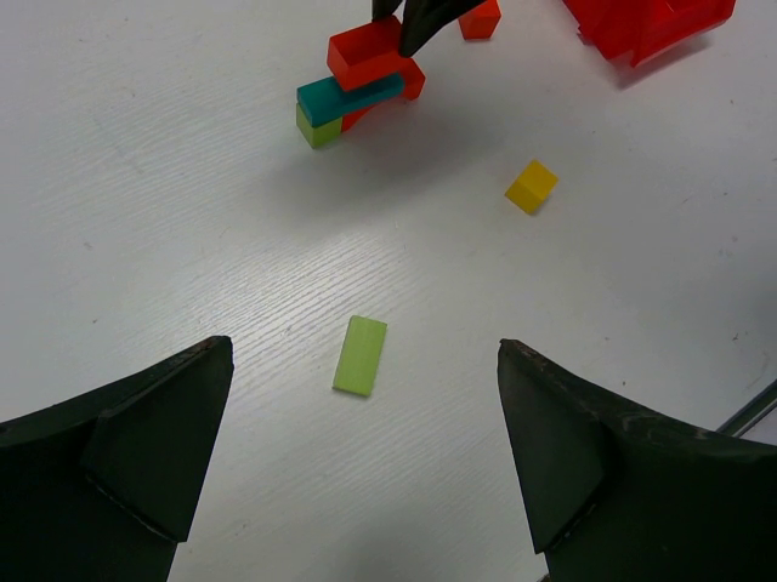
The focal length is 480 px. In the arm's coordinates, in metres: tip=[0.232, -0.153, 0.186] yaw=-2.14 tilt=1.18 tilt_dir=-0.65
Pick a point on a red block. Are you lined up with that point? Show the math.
Red block: pixel (362, 55)
Spot straight below the gripper: (323, 395)
Offset right in the picture ≈ 0.012 m
Offset up in the picture ≈ 0.206 m
Picture right, in the arm's axes = (cos(yaw), sin(yaw)) = (cos(-2.14), sin(-2.14)) = (-0.539, -0.842)
Picture up, in the arm's axes = (-sin(yaw), cos(yaw)) = (0.842, -0.539)
Move = offset right · picture right + offset up · picture up = 0.012 · (-0.539, -0.842) + 0.206 · (0.842, -0.539) = (0.167, -0.121) m
Target = tip + move = (0.232, -0.153) + (0.167, -0.121) = (0.399, -0.274) m
Length of the move = √(0.167² + (-0.121)²) = 0.206 m
Lined up (within 0.02 m)? 0.206 ≥ 0.02, so no
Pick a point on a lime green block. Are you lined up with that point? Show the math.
Lime green block: pixel (357, 366)
Spot straight below the gripper: (323, 395)
Offset right in the picture ≈ 0.021 m
Offset up in the picture ≈ 0.018 m
Picture right, in the arm's axes = (cos(yaw), sin(yaw)) = (cos(-2.14), sin(-2.14)) = (-0.539, -0.842)
Picture up, in the arm's axes = (-sin(yaw), cos(yaw)) = (0.842, -0.539)
Move = offset right · picture right + offset up · picture up = 0.021 · (-0.539, -0.842) + 0.018 · (0.842, -0.539) = (0.004, -0.027) m
Target = tip + move = (0.232, -0.153) + (0.004, -0.027) = (0.236, -0.180) m
Length of the move = √(0.004² + (-0.027)²) = 0.027 m
Lined up (within 0.02 m)? 0.027 ≥ 0.02, so no
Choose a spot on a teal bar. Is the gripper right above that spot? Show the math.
Teal bar: pixel (322, 100)
Spot straight below the gripper: (323, 395)
Offset right in the picture ≈ -0.011 m
Offset up in the picture ≈ 0.197 m
Picture right, in the arm's axes = (cos(yaw), sin(yaw)) = (cos(-2.14), sin(-2.14)) = (-0.539, -0.842)
Picture up, in the arm's axes = (-sin(yaw), cos(yaw)) = (0.842, -0.539)
Move = offset right · picture right + offset up · picture up = -0.011 · (-0.539, -0.842) + 0.197 · (0.842, -0.539) = (0.172, -0.097) m
Target = tip + move = (0.232, -0.153) + (0.172, -0.097) = (0.404, -0.250) m
Length of the move = √(0.172² + (-0.097)²) = 0.197 m
Lined up (within 0.02 m)? 0.197 ≥ 0.02, so no
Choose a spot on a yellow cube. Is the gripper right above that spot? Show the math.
Yellow cube: pixel (536, 182)
Spot straight below the gripper: (323, 395)
Offset right in the picture ≈ 0.150 m
Offset up in the picture ≈ 0.155 m
Picture right, in the arm's axes = (cos(yaw), sin(yaw)) = (cos(-2.14), sin(-2.14)) = (-0.539, -0.842)
Picture up, in the arm's axes = (-sin(yaw), cos(yaw)) = (0.842, -0.539)
Move = offset right · picture right + offset up · picture up = 0.150 · (-0.539, -0.842) + 0.155 · (0.842, -0.539) = (0.050, -0.210) m
Target = tip + move = (0.232, -0.153) + (0.050, -0.210) = (0.282, -0.363) m
Length of the move = √(0.050² + (-0.210)²) = 0.216 m
Lined up (within 0.02 m)? 0.216 ≥ 0.02, so no
